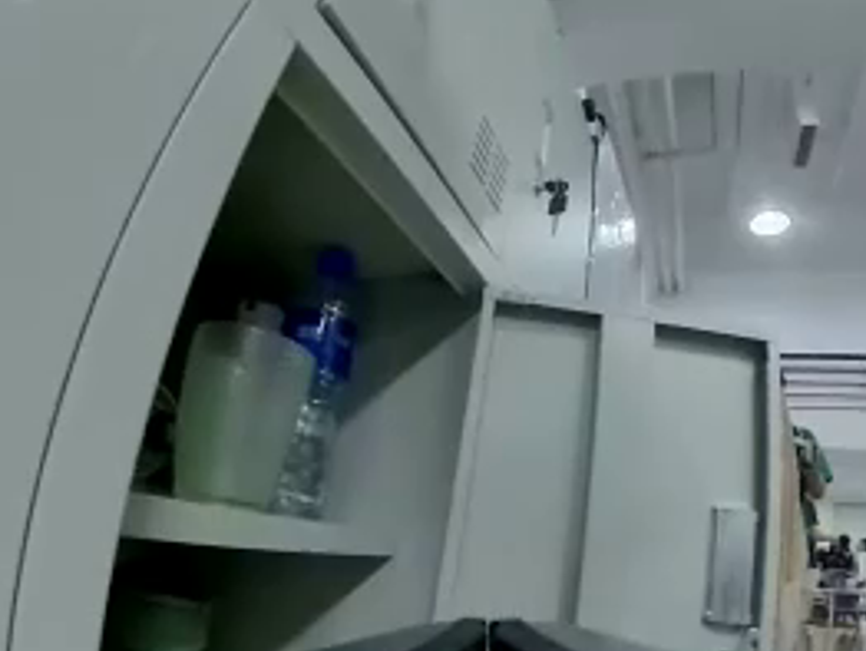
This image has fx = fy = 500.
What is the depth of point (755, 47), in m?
1.233
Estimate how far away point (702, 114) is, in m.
4.356
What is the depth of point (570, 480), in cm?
37.0
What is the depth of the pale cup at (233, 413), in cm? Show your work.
True size ~ 6.8 cm
Opposite edges: (180, 400), (292, 428)
Apparent size = sqrt((292 - 180)**2 + (428 - 400)**2) = 115 px
Depth = focal length * true size / apparent size = 500 * 6.8 / 115 = 29.6 cm
